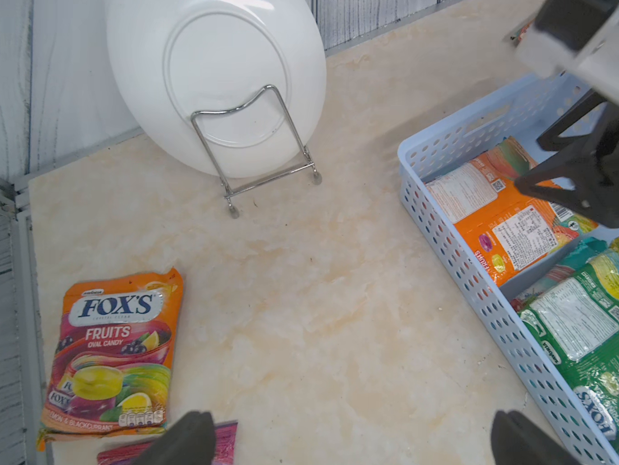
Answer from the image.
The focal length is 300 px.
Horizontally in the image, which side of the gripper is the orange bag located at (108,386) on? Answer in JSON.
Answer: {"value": "left"}
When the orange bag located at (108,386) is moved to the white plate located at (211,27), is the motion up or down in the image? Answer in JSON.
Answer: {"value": "up"}
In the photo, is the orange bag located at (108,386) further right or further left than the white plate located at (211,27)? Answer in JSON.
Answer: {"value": "left"}
